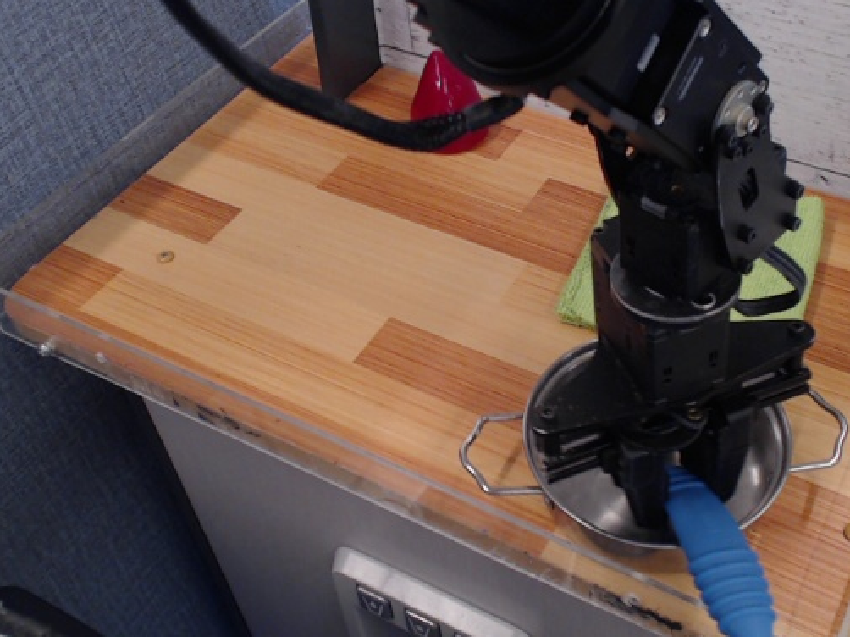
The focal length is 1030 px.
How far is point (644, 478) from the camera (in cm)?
35.0
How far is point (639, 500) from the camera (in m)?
0.36
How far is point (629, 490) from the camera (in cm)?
35.2
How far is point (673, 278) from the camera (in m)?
0.30
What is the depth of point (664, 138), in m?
0.24
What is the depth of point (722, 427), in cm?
35.1
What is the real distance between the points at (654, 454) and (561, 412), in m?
0.04
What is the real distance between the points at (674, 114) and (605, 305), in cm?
11.6
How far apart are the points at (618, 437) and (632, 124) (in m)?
0.14
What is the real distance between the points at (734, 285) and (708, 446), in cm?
8.5
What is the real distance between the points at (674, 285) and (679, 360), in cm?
3.3
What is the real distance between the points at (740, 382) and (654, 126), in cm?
14.2
